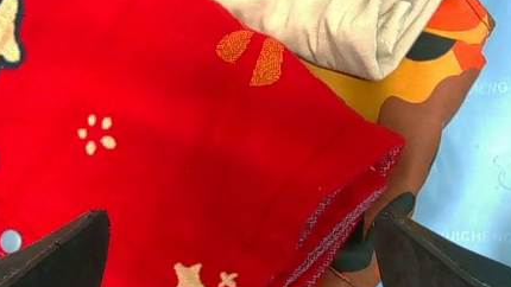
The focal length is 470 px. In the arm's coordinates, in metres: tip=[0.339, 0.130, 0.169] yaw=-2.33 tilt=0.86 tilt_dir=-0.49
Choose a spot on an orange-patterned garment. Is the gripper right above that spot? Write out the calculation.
Orange-patterned garment: at (420, 99)
Where the gripper would land: (290, 192)
Gap right in the image ≈ 0.060 m
Gap up in the image ≈ 0.044 m
Image right, in the arm's axes = (cos(yaw), sin(yaw)) = (cos(-2.33), sin(-2.33)) = (-0.688, -0.725)
Image up, in the arm's axes = (-sin(yaw), cos(yaw)) = (0.725, -0.688)
Move = gap right * image right + gap up * image up = 0.060 * (-0.688, -0.725) + 0.044 * (0.725, -0.688) = (-0.009, -0.074) m
New position = tip + move = (0.339, 0.130) + (-0.009, -0.074) = (0.330, 0.056) m
Length of the move = sqrt((-0.009)^2 + (-0.074)^2) = 0.075 m
Lined up (within 0.02 m)? 0.075 >= 0.02, so no
